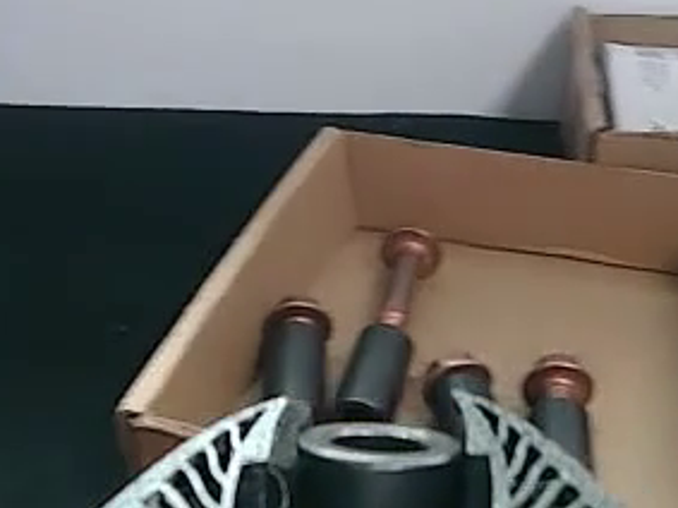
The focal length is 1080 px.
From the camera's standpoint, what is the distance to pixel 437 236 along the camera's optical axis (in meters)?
0.397

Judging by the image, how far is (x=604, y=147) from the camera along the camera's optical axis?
0.364 metres

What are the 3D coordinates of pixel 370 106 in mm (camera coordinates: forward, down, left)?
(487, -66, -14)

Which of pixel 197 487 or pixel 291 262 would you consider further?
pixel 291 262

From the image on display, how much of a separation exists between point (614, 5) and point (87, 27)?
0.228m

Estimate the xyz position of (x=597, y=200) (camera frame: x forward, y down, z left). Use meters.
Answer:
(0.371, -0.019, -0.089)

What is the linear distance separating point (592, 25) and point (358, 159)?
0.423 ft

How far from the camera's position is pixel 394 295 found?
349 millimetres

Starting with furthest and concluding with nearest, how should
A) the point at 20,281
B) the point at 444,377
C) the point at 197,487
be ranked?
1. the point at 20,281
2. the point at 444,377
3. the point at 197,487

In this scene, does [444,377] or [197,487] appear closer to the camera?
[197,487]

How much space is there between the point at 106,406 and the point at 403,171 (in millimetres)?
129

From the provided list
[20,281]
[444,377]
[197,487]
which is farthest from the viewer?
[20,281]

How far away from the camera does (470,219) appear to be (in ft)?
1.276

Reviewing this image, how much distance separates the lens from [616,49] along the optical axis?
0.436 meters

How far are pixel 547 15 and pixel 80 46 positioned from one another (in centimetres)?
20.6

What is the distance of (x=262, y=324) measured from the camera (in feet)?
1.074

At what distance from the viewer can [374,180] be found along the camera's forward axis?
392 mm

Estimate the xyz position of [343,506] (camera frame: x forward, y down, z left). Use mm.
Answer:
(116, 27, -1)

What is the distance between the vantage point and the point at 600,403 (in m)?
0.323

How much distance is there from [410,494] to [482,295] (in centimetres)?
25.8

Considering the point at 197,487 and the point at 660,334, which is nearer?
the point at 197,487

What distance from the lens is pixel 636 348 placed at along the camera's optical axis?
1.127 ft
